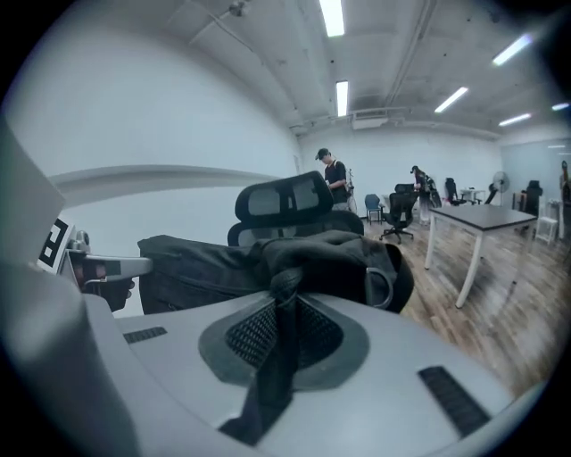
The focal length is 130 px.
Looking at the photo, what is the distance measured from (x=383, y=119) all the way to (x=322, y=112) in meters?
1.579

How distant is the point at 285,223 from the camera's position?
18.77 inches

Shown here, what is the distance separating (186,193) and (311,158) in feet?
12.393

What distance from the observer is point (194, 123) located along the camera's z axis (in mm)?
879

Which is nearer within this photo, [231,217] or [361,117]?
[231,217]

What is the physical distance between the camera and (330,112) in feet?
9.105

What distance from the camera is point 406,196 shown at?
160.8 cm

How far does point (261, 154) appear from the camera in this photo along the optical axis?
1907 mm

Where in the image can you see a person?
(334, 179)

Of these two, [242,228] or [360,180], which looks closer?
[242,228]

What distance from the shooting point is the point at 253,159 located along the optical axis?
1.715m

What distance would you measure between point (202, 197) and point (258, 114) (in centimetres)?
176.4

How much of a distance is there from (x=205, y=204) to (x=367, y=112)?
4044 mm

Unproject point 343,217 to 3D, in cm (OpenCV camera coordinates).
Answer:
(18.0, -2.7, 40.3)

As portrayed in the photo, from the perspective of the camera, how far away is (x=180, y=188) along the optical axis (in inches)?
36.96

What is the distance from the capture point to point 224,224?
137.6 cm

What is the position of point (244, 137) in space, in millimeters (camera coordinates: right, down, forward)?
(-551, -1175, 1540)

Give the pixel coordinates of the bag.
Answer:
[267,263]

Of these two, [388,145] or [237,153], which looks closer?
[237,153]
